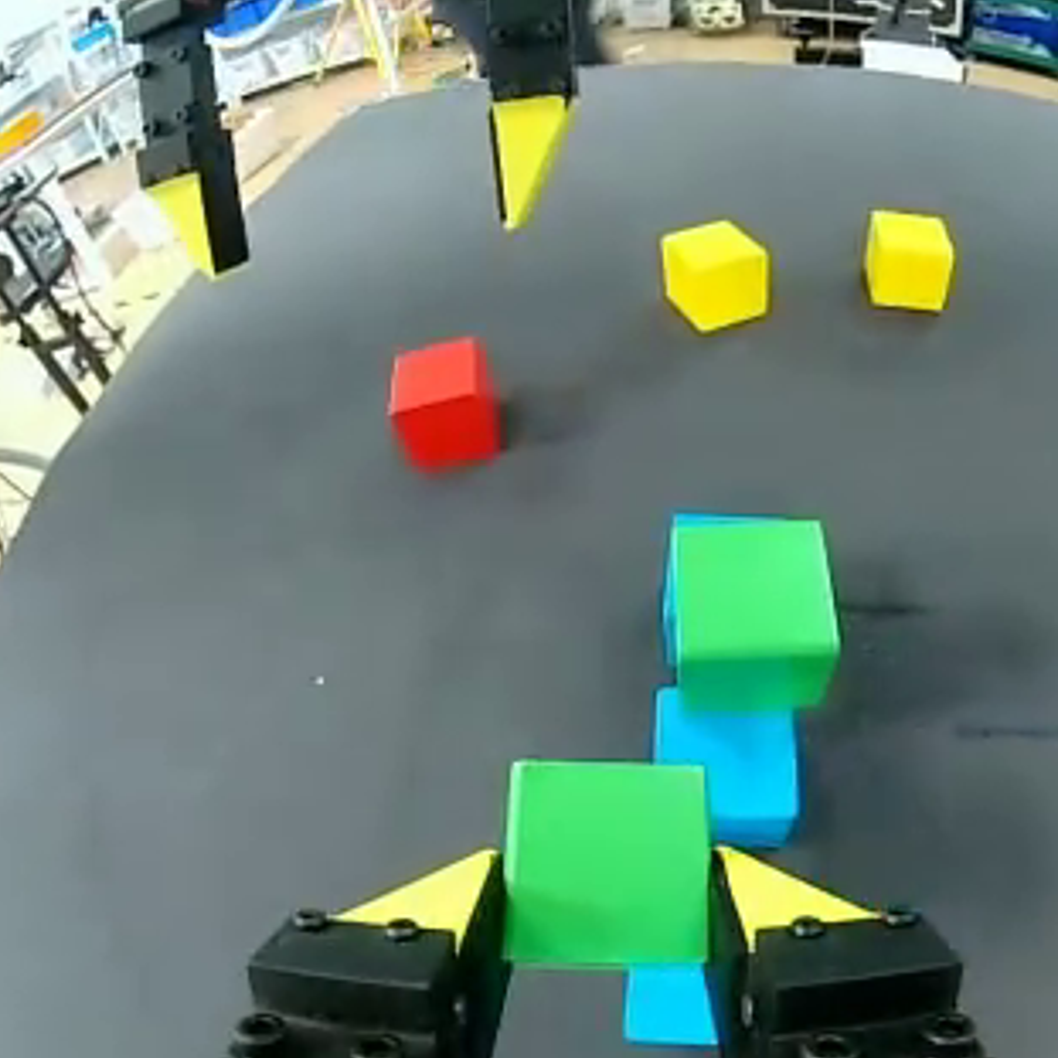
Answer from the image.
If the image were mistakenly rotated 180 degrees, which side of centre would the yellow cube at <712, 263> land on, left or right?
Answer: Left.
If the green cube at <603, 841> were perfectly sharp in this shot, would any blur on the red cube at <447, 420> come from it being behind the focus or in front of the focus?
Answer: Behind the focus.
Which way, leftward or rightward in the camera's view, must the red cube at <447, 420> be slid to knock into the yellow cube at <712, 263>?
Answer: Rightward.
In OpenGL-style texture coordinates with v = 0 at the bottom of the image, which has the smaller v, the red cube at <447, 420> or the green cube at <603, 841>?
Answer: The green cube.
With +z pointing forward from the camera, does the green cube at <603, 841> have the lesser z coordinate compared with the red cube at <447, 420>?
Answer: Yes.
